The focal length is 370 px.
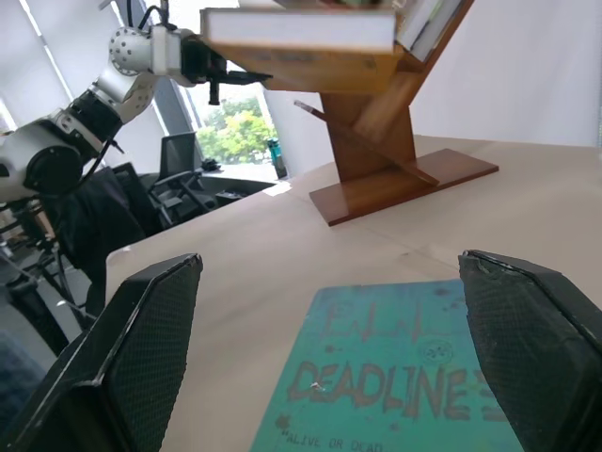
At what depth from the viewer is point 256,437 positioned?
0.833 ft

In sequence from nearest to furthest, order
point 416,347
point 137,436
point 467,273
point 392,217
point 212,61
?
point 137,436, point 467,273, point 416,347, point 212,61, point 392,217

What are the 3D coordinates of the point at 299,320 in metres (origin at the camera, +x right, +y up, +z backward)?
(0.005, -0.100, -0.400)

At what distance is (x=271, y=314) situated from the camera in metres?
0.42

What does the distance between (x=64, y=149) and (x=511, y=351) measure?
483 mm

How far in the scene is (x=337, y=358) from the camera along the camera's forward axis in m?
0.30

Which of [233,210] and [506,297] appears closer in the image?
[506,297]

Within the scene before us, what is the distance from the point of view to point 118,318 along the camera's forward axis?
6.6 centimetres

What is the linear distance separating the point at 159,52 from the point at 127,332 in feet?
1.42

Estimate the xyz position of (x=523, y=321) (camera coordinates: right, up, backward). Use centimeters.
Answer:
(4.5, -1.8, -7.2)

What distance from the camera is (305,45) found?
32.7 centimetres

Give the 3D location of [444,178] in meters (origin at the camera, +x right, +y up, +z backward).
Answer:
(0.236, 0.078, -0.583)

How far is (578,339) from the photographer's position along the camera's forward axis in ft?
0.20

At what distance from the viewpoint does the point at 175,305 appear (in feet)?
0.27

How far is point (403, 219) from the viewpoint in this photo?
0.53 meters

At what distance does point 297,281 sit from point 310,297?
0.135ft

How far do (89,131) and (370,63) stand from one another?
34.1 cm

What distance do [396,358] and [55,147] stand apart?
42.2cm

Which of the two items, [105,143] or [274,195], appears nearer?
[105,143]

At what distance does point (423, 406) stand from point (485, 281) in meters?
0.19

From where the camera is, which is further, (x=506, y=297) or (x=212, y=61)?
(x=212, y=61)

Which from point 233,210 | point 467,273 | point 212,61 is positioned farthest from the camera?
point 233,210

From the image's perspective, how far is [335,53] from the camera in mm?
334
